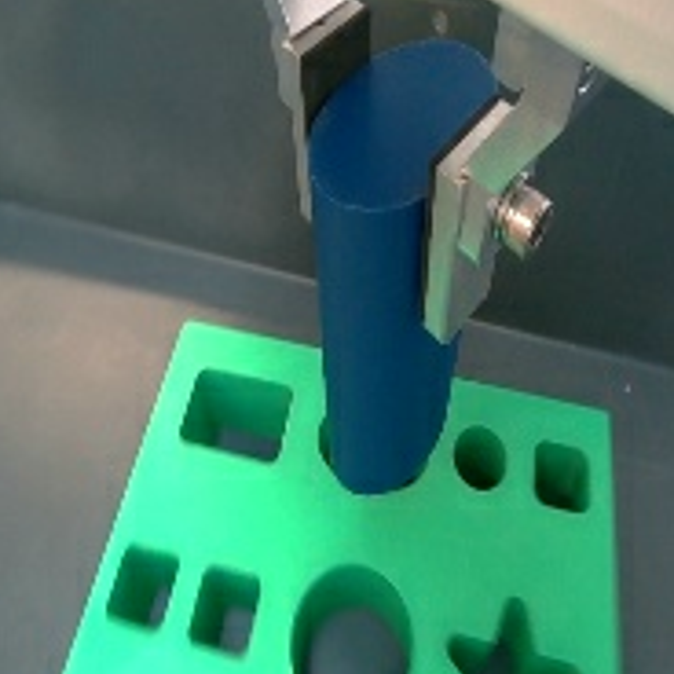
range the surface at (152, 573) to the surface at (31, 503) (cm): 10
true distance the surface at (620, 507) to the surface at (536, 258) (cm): 12
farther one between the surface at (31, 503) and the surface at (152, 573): surface at (31, 503)
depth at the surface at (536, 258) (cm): 34
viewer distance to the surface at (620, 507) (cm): 31
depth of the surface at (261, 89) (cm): 34
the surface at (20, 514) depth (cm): 33
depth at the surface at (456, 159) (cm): 11
